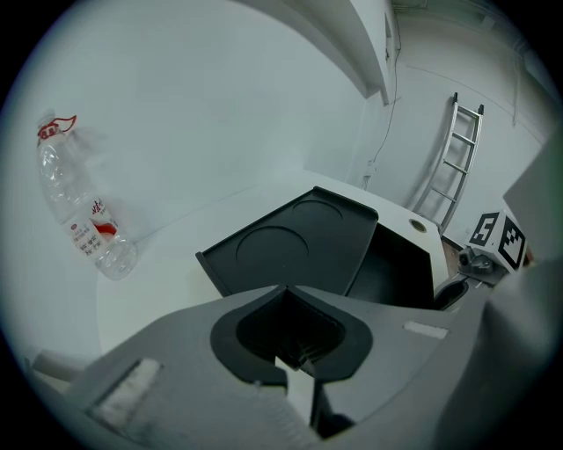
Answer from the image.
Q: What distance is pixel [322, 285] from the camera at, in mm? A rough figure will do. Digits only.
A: 129
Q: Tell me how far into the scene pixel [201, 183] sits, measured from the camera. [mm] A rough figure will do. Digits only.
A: 293
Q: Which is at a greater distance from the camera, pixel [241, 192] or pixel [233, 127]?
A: pixel [241, 192]
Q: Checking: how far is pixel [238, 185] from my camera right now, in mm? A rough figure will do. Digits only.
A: 384
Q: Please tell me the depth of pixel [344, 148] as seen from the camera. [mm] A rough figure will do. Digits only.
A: 894
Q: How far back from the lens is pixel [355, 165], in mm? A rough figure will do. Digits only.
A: 1340
